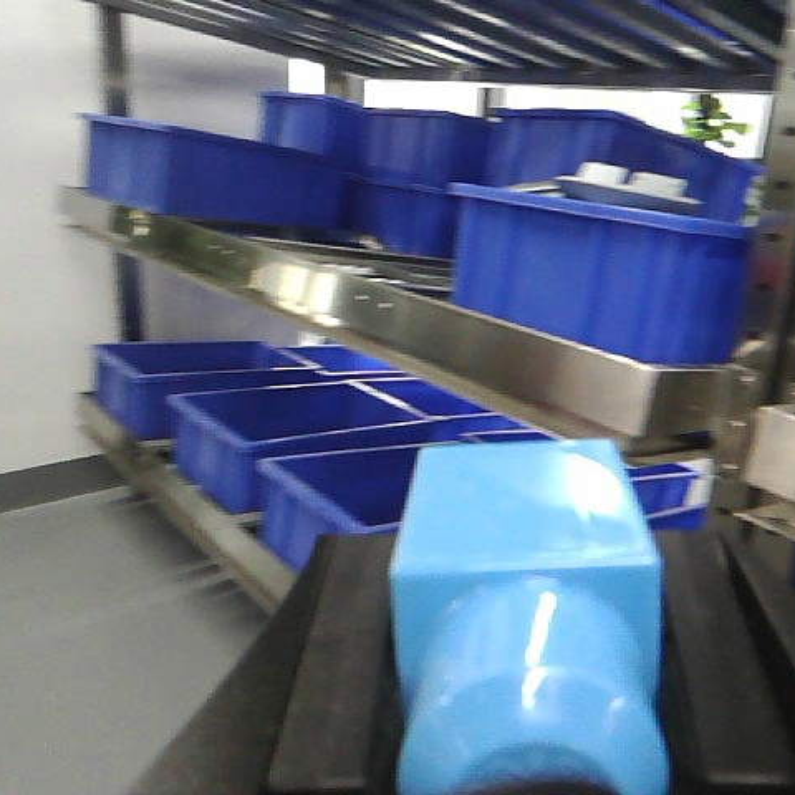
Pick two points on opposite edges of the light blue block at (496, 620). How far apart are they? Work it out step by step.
True span ≈ 3.1 cm
Edge pixels: (393, 624), (661, 615)
Apparent span = √((661 − 393)² + (624 − 615)²) = 268 px
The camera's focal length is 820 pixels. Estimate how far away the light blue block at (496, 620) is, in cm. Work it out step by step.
Distance from the camera = focal length × true span ÷ apparent span = 820 × 3.1 ÷ 268 = 9.5 cm
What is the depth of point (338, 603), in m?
0.099
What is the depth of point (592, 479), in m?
0.112
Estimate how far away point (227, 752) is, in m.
0.074
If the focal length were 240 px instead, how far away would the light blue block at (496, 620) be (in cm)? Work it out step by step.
Distance from the camera = focal length × true span ÷ apparent span = 240 × 3.1 ÷ 268 = 2.8 cm
